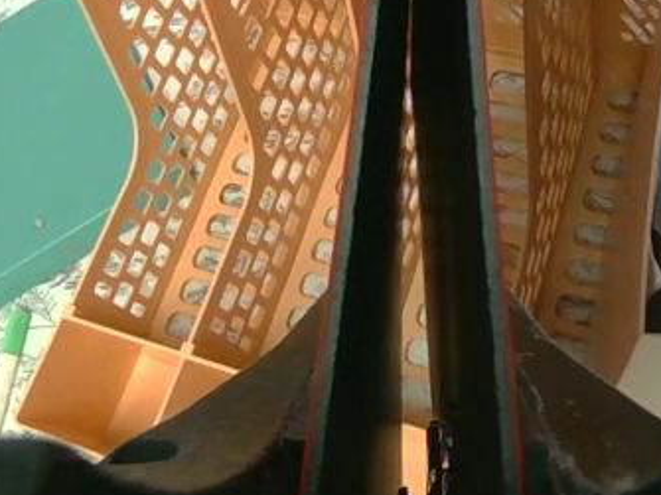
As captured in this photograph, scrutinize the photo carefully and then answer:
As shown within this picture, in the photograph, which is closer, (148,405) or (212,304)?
(212,304)

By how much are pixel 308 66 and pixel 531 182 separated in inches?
7.15

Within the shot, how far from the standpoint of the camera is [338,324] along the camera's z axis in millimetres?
90

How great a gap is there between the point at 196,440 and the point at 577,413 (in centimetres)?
3.6

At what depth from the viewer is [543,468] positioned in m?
0.069

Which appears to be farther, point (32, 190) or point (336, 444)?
point (32, 190)

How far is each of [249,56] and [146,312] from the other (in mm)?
188

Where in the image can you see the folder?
(431, 99)

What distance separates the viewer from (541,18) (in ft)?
1.181

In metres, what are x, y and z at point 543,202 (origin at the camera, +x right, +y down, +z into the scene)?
(0.114, -0.024, 0.445)

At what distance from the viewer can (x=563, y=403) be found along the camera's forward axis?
0.286 feet

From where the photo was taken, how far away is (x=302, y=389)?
9.4 cm

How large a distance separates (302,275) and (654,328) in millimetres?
382

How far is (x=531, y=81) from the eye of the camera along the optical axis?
1.198 ft

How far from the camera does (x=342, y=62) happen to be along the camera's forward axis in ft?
1.873

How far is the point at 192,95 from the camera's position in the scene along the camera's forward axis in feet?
1.858

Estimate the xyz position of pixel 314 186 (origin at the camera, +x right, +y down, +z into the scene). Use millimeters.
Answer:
(-9, -41, 570)
